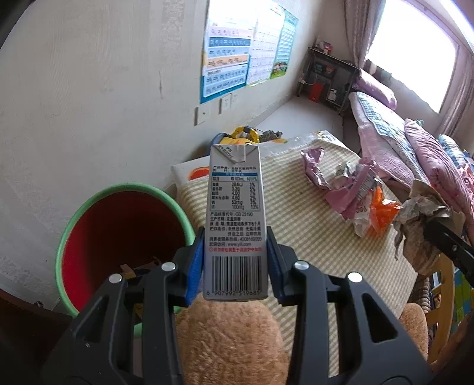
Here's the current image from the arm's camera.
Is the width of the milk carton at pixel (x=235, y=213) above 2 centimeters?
yep
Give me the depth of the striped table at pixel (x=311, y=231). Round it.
30 centimeters
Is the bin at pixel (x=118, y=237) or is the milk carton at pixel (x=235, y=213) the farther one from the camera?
the bin
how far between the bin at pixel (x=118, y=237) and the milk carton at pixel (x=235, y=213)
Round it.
32 centimeters
